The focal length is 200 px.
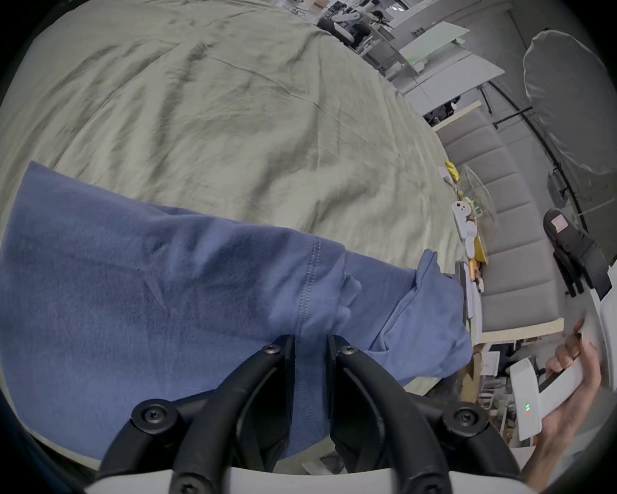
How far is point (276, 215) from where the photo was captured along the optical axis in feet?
0.456

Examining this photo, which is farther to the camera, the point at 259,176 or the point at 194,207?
the point at 259,176

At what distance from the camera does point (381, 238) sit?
214 millimetres

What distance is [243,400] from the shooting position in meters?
0.052

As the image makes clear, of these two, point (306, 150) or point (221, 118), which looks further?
point (306, 150)

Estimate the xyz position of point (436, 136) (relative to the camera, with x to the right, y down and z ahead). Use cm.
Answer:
(70.9, -62.3, 85.2)

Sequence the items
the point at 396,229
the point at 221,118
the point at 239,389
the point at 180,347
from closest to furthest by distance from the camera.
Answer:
the point at 239,389, the point at 180,347, the point at 221,118, the point at 396,229

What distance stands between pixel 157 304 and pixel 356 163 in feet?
0.773

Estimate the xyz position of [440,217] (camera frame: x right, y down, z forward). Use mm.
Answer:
(313, -71, 402)

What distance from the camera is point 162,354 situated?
0.247 feet

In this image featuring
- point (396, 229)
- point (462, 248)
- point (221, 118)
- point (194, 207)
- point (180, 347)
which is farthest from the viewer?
point (462, 248)

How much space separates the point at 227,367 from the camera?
0.092 meters

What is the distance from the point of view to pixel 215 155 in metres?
0.121

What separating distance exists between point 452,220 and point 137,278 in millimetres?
663

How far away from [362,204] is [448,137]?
3.649 ft

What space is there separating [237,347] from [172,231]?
72mm

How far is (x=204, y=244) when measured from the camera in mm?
95

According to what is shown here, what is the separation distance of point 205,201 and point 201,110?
8.4 cm

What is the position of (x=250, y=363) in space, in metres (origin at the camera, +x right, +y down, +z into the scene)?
(-0.025, 0.050, 0.074)

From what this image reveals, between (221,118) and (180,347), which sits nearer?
(180,347)

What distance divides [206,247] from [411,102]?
11.216 feet

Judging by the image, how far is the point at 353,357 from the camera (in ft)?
0.260

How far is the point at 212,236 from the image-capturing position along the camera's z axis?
3.82 inches
